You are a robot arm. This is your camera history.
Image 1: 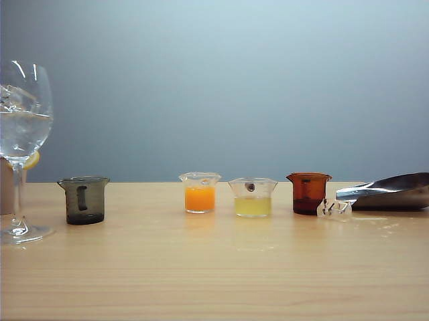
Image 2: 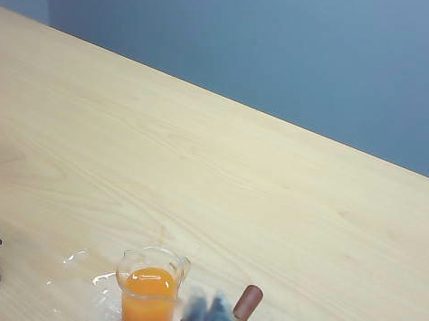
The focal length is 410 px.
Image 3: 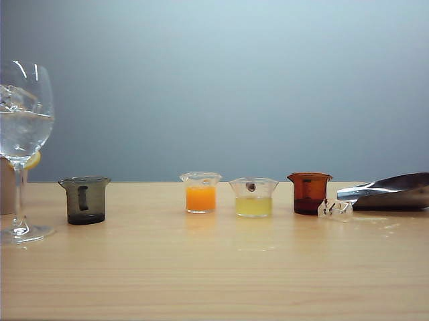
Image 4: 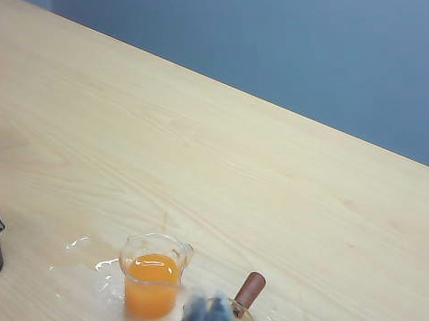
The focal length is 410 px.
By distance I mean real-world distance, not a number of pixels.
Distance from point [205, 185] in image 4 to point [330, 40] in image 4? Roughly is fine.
77 centimeters
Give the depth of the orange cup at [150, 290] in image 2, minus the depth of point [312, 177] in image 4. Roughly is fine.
-22 centimeters
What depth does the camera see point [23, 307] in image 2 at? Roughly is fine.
41 centimeters
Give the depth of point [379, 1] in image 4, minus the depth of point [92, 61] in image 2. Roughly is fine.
15 centimeters
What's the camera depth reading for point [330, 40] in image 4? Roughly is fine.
115 centimeters
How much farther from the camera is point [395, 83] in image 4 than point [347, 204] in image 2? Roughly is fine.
50 centimeters
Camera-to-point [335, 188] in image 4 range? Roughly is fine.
60 centimeters
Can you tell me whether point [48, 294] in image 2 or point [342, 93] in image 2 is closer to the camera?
point [48, 294] in image 2
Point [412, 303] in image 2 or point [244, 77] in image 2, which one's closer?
point [412, 303] in image 2
